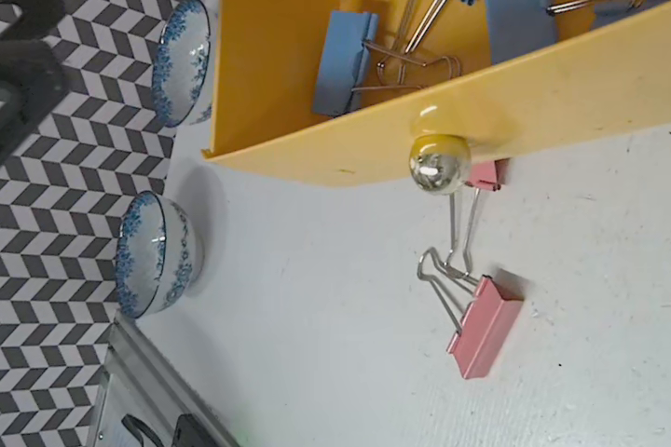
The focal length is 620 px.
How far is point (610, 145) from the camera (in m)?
0.313
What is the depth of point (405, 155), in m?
0.251
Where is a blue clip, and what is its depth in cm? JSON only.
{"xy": [349, 25], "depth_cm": 31.1}
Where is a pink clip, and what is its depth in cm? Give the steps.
Position in the image: (493, 313)
Edges: (461, 372), (502, 292)
Apparent span = sqrt((502 - 461)**2 + (372 - 292)**2) = 90 px
Actual span ~ 4.7 cm
Depth = focal length * actual span / apparent span = 620 * 4.7 / 90 = 32.4 cm
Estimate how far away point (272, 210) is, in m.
0.508
